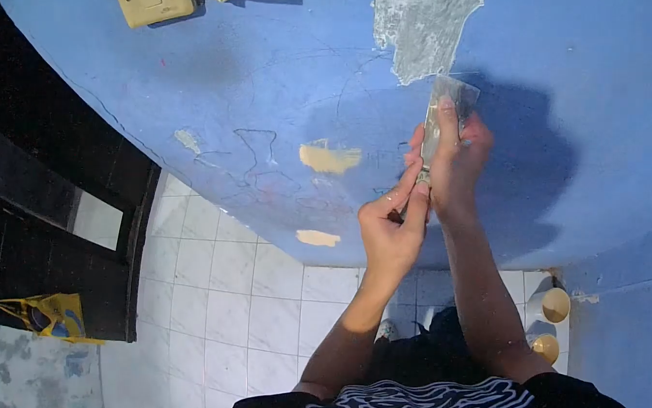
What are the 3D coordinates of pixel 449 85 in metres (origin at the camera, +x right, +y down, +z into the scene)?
(0.131, -0.134, 0.291)

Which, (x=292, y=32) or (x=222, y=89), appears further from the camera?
(x=222, y=89)

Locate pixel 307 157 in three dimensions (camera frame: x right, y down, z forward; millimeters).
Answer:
(-33, -78, 504)

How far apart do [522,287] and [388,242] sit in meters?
1.51

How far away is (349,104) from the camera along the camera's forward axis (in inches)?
14.43

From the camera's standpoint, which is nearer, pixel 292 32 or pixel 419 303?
pixel 292 32

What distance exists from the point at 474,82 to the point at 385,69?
100 millimetres

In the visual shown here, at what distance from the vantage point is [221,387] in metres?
1.42

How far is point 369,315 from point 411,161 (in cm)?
18.9

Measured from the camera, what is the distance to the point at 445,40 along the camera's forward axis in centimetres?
24.4

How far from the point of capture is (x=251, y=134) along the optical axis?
17.78 inches

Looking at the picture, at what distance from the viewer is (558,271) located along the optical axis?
126.3 cm

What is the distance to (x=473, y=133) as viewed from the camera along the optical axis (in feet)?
0.94

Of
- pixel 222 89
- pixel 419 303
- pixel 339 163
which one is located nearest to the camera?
pixel 222 89

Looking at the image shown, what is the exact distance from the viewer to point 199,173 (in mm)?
600

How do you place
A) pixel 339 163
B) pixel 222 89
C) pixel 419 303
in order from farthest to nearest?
pixel 419 303 > pixel 339 163 > pixel 222 89

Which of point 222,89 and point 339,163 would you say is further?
point 339,163

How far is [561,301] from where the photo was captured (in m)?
1.09

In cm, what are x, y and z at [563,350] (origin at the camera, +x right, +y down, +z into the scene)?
(135.3, 85.3, 116.4)

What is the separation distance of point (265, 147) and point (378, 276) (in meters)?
0.29

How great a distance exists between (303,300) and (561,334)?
5.035 feet

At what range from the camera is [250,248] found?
1.80m

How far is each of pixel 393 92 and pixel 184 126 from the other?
0.32 meters
